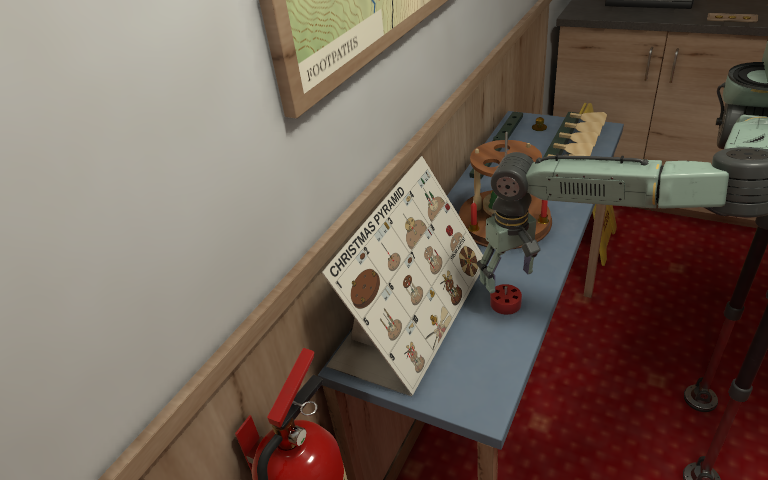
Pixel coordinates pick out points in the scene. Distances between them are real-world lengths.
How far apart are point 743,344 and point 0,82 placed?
2255 mm

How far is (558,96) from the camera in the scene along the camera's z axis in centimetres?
250.5

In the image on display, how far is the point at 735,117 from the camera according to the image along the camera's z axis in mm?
1150

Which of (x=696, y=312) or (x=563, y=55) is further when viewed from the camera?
(x=563, y=55)

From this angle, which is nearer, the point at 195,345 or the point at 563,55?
the point at 195,345

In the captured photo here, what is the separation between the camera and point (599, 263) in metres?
2.441

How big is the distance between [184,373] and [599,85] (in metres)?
2.123

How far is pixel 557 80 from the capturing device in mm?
2467

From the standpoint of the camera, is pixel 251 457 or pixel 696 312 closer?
pixel 251 457

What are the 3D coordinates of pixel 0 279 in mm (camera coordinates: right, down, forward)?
(-380, 39, 575)

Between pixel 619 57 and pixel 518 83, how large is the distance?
0.506 meters

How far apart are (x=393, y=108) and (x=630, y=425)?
1.278 m

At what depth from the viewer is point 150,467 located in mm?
807

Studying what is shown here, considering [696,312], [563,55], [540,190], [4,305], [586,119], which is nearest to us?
[4,305]

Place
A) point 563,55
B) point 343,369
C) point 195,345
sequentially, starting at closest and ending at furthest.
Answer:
point 195,345 < point 343,369 < point 563,55

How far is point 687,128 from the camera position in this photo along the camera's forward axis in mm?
2338

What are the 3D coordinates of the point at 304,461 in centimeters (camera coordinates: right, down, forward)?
(-12.3, 34.4, 90.1)

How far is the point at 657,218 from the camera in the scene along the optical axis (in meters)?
2.643

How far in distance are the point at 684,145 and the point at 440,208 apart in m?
1.589

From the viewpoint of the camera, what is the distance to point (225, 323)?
90.4cm

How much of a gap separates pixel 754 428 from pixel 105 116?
1965 millimetres

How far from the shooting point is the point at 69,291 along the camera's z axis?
2.123 feet

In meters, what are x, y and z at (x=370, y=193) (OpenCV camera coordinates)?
(-0.028, -0.097, 1.212)
